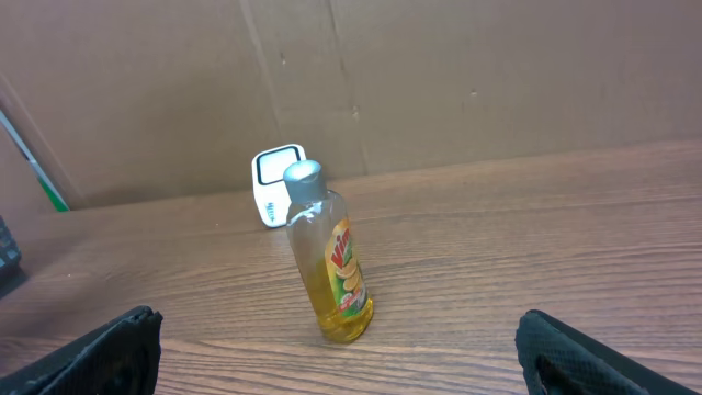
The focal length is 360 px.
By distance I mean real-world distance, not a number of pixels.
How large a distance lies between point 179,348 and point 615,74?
0.654 m

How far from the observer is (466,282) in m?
0.355

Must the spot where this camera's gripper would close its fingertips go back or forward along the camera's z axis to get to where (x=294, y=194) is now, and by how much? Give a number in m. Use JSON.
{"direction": "forward", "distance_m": 0.182}

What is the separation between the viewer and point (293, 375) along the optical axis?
1.002 ft

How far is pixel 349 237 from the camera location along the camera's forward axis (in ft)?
0.998

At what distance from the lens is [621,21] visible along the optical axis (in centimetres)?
46.4

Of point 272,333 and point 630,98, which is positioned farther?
point 630,98

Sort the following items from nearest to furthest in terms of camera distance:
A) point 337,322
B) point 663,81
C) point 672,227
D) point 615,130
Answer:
1. point 337,322
2. point 672,227
3. point 663,81
4. point 615,130

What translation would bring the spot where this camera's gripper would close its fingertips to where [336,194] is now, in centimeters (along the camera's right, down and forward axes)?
(-0.9, -3.6, 20.1)

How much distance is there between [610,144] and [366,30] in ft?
1.350

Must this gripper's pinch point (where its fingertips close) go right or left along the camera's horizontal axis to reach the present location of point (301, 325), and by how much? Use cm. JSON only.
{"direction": "left", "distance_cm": 4.7}

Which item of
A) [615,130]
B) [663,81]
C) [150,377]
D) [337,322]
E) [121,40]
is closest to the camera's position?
[150,377]

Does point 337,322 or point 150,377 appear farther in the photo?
point 337,322

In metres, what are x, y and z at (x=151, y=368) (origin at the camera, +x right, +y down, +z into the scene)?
(-0.051, 0.044, 0.091)

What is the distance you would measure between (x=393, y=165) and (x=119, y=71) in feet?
1.846

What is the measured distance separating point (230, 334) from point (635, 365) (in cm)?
36.7

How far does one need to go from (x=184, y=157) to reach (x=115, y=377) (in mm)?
744

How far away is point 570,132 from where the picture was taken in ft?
1.787

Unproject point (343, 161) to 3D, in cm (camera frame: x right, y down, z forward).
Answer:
(-0.7, -6.3, 66.3)

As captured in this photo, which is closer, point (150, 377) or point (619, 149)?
point (150, 377)

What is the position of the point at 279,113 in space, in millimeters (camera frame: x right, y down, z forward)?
(-125, -150, 647)

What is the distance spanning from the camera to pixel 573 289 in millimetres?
318

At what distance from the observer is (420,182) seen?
0.579 meters

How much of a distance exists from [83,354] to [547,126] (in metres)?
0.617

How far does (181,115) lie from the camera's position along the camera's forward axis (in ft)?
2.303

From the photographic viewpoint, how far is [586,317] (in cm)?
28.9

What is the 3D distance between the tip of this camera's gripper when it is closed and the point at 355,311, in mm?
233
